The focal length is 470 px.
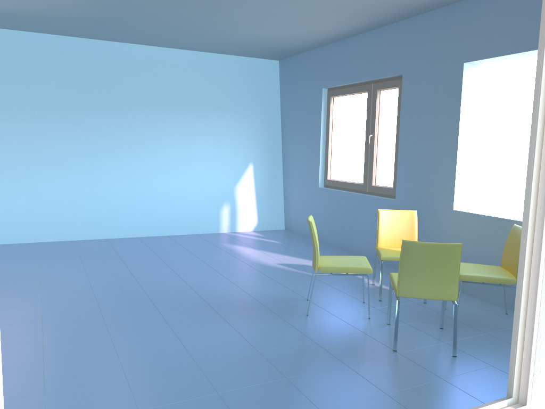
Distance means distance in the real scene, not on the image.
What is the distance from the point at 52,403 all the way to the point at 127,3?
11.5 ft

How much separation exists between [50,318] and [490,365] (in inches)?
113

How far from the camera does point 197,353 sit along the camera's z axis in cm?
280

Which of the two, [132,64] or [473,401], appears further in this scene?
[132,64]

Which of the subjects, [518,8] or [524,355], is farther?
[518,8]

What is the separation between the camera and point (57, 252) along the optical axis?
17.3ft

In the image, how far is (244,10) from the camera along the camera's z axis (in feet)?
14.7

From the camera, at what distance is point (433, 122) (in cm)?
436

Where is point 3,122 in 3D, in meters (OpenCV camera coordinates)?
(-3.10, -0.95, 5.45)

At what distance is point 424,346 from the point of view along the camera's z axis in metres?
2.99

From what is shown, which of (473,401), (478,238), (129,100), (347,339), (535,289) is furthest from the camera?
(129,100)

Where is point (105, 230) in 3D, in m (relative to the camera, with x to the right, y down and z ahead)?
(-2.14, 0.34, 6.04)

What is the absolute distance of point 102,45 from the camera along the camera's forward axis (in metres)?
5.94

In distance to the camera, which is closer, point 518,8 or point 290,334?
point 290,334

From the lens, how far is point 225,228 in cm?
669

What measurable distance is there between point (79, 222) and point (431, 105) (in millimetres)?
4337

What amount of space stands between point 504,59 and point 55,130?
488 centimetres

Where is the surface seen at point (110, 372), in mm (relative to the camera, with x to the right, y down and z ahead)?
(-873, 907, 2550)

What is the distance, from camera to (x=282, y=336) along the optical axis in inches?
122

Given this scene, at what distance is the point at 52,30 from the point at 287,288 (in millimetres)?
4057

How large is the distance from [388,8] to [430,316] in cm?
272

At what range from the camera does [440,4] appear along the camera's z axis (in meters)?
4.14

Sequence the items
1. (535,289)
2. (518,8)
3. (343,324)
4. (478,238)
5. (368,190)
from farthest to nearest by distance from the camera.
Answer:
(368,190) > (478,238) > (518,8) > (343,324) > (535,289)
